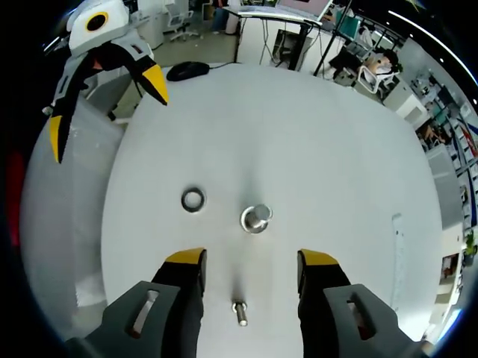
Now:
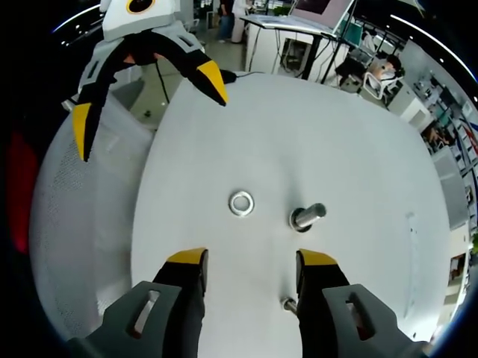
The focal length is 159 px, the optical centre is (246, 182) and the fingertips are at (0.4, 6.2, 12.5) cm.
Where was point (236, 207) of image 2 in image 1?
[189, 204]
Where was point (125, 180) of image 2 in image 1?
[99, 176]
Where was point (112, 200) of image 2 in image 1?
[86, 197]
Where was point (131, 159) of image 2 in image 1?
[103, 156]
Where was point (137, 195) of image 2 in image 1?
[106, 192]
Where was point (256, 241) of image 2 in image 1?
[207, 240]
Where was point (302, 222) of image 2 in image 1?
[253, 223]
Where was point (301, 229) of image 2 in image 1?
[254, 229]
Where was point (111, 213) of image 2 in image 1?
[85, 210]
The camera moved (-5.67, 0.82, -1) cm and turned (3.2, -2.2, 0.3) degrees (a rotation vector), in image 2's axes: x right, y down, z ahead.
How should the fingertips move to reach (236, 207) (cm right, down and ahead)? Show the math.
Match in image 1: (189, 204)
Lens distortion: too large to triangulate
Estimated depth ≈ 22.0 cm
Right of the camera = (x - centre x) · depth / focal length = (236 - 246) · 22.0 / 159 = -1.4 cm
Down from the camera = (y - centre y) · depth / focal length = (207 - 182) · 22.0 / 159 = 3.5 cm
From the fingertips = (right, down, depth) - fingertips = (-1.4, 3.5, 22.0) - (0.4, 6.2, 12.5) = (-1.8, -2.7, 9.5) cm
Would closing now pinch that exact spot? no
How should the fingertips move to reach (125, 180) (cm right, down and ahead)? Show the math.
Match in image 1: (99, 176)
Lens distortion: too large to triangulate
Estimated depth ≈ 21.6 cm
Right of the camera ≈ -20.7 cm
Down from the camera ≈ -0.4 cm
From the fingertips = (right, down, depth) - fingertips = (-20.7, -0.4, 21.6) - (0.4, 6.2, 12.5) = (-21.1, -6.6, 9.1) cm
Would closing now pinch that exact spot? no
